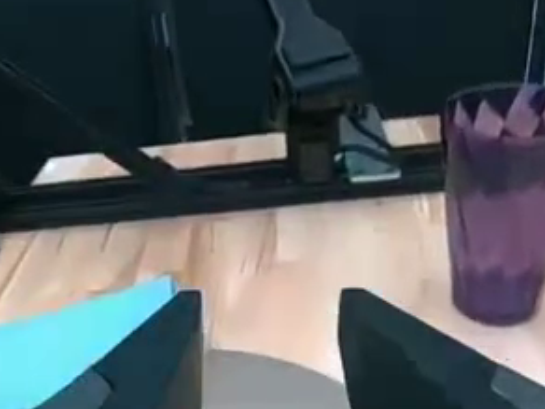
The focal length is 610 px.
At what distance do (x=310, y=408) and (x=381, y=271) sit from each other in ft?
0.519

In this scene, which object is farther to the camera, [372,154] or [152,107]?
[152,107]

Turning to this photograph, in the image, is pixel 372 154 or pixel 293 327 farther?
pixel 372 154

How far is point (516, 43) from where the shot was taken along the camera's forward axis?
1.363 metres

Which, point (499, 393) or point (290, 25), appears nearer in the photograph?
point (499, 393)

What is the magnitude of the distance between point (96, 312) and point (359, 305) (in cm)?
42.3

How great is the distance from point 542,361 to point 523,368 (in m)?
0.015

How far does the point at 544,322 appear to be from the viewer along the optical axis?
0.462m

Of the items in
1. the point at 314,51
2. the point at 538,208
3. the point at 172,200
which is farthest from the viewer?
the point at 172,200

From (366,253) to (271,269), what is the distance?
0.087 meters

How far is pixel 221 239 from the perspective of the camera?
0.595m

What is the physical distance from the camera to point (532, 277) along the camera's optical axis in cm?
43.8

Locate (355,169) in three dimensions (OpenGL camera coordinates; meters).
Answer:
(0.084, 0.037, -0.641)

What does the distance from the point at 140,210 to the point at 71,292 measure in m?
0.130

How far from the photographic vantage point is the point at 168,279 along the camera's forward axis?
1.618ft

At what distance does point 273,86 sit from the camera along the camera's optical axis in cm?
57.3

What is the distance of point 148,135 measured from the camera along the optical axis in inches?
56.05

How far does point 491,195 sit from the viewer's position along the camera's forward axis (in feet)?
1.323

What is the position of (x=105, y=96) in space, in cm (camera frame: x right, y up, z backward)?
(-39.3, 25.3, -138.2)

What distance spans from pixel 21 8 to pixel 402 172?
1.025 meters

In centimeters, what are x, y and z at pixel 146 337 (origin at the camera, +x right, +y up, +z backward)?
(-1.7, -1.8, -8.2)

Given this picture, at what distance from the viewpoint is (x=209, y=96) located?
1.392 metres

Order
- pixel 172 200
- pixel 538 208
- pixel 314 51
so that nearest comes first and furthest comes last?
pixel 538 208
pixel 314 51
pixel 172 200
